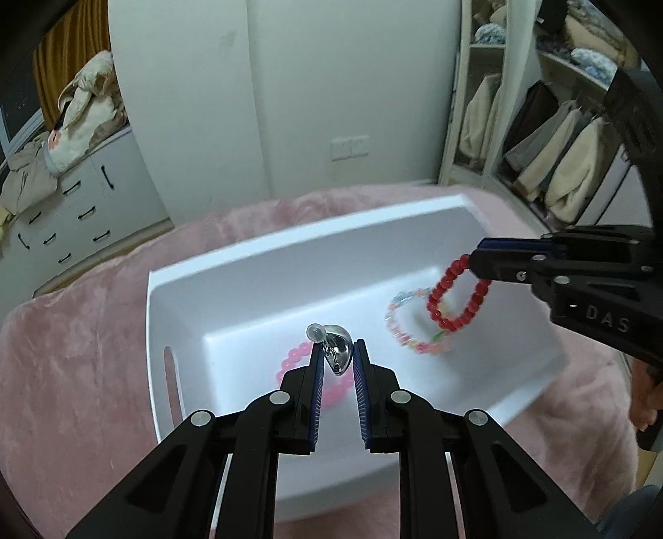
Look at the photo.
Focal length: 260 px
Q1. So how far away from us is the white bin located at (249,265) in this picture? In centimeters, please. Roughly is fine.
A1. Roughly 18 cm.

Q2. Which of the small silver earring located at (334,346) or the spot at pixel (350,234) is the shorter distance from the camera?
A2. Going with the small silver earring located at (334,346).

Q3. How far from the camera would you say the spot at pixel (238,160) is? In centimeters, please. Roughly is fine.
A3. 72 cm, roughly.

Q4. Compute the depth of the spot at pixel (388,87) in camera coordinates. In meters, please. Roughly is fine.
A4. The camera is 0.75 m from the spot at pixel (388,87).

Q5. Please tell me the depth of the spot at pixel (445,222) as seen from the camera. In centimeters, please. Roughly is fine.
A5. Roughly 22 cm.

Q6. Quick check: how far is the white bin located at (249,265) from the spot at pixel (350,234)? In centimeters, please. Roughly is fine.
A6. The distance is about 8 cm.

